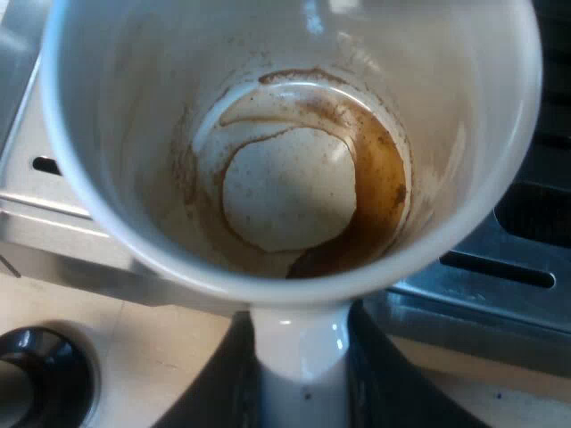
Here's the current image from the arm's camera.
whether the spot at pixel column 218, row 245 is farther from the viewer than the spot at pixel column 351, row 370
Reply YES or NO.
YES.
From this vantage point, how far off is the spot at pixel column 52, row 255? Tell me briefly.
Estimated at 0.195 m.
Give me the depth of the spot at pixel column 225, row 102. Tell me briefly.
I'd say 0.163 m.
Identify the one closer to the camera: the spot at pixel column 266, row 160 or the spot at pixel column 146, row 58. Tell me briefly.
The spot at pixel column 146, row 58 is in front.
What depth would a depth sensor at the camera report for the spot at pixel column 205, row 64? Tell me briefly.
Its depth is about 0.146 m.
